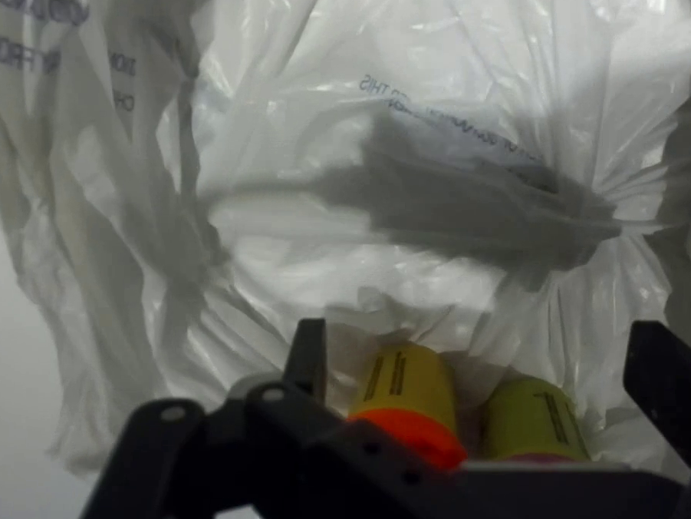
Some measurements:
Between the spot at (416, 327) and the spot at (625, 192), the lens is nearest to the spot at (625, 192).
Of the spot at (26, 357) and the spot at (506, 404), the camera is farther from the spot at (26, 357).
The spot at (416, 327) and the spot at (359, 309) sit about 24 mm from each other.
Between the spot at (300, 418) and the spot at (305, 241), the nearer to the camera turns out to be the spot at (300, 418).
